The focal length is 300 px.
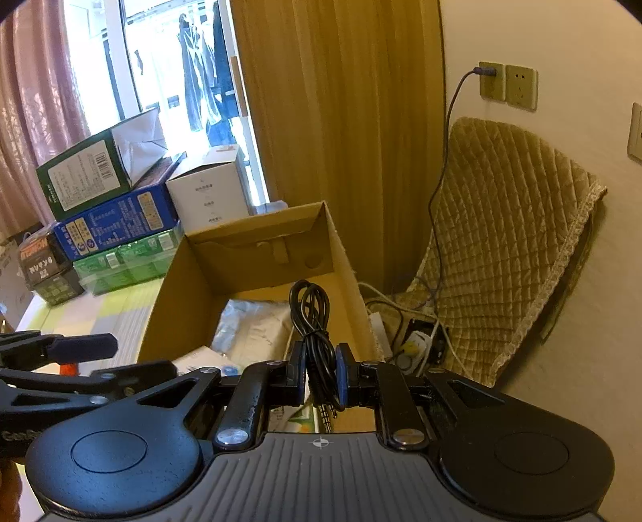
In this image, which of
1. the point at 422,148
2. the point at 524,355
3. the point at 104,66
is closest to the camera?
the point at 524,355

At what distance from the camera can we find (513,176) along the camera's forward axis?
466 millimetres

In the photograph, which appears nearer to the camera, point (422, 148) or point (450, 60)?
point (450, 60)

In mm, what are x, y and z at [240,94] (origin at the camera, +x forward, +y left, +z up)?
(844, 266, 610)

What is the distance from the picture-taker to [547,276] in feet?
1.362

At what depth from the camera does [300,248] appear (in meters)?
0.446

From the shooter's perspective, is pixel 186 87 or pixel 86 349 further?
pixel 186 87

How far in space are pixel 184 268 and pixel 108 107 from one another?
153.9cm

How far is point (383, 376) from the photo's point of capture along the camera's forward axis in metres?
0.087

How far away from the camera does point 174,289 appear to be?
0.343 m

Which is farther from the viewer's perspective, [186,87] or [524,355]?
[186,87]

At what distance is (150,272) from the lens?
1.763 feet

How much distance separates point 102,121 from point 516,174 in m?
1.804

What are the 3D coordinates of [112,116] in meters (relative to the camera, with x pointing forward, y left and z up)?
(1.186, 1.149, 0.895)

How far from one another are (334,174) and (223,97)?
1580 mm

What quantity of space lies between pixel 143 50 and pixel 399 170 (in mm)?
1804

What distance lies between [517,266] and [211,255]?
55.1cm

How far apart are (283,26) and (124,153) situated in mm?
417

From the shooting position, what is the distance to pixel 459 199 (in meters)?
0.653

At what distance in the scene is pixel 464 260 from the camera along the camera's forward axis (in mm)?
674

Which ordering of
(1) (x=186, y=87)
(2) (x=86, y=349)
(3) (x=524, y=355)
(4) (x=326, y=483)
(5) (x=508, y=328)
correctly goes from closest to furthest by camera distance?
(4) (x=326, y=483) < (2) (x=86, y=349) < (5) (x=508, y=328) < (3) (x=524, y=355) < (1) (x=186, y=87)

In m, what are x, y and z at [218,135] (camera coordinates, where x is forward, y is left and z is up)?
(1.946, 0.743, 1.050)

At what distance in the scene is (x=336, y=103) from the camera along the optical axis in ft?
2.005
